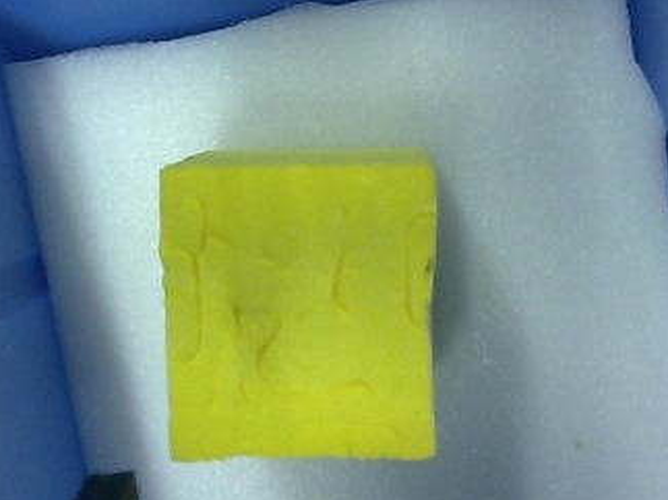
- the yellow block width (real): 2.2 inches
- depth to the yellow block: 8.1 inches
